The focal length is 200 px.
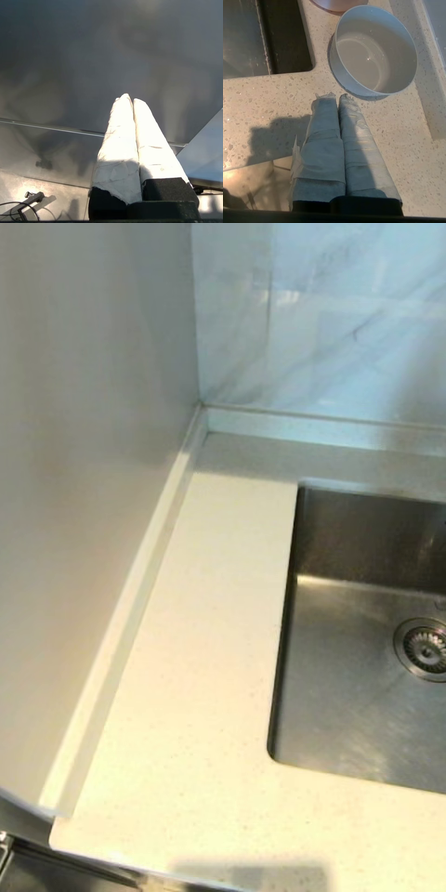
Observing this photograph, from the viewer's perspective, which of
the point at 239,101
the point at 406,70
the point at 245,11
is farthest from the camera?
the point at 245,11

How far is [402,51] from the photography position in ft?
0.937

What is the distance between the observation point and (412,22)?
314mm

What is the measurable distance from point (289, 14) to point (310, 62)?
0.110 m

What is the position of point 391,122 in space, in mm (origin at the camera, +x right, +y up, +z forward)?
(79, -16, 288)

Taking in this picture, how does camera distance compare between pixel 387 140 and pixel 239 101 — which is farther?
pixel 387 140

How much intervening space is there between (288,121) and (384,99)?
143mm

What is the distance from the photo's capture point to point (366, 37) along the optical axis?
0.297 metres

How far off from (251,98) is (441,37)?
0.280m

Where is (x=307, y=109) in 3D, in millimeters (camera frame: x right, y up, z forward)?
(-33, 2, 241)

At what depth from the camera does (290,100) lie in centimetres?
23.4

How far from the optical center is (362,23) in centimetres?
27.7

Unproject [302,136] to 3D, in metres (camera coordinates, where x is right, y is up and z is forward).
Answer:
(-0.038, -0.029, 0.231)

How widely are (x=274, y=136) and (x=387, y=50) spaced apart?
0.202 meters

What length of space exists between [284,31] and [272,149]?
9.42 inches

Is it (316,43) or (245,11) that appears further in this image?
(245,11)

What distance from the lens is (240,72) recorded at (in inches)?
16.84

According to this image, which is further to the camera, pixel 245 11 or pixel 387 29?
pixel 245 11

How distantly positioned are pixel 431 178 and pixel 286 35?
32.8 cm

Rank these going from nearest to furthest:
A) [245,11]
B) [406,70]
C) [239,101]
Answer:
1. [239,101]
2. [406,70]
3. [245,11]

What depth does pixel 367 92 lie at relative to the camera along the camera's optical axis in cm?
24.2

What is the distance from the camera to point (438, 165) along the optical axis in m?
0.306

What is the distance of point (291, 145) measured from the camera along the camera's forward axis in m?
0.223
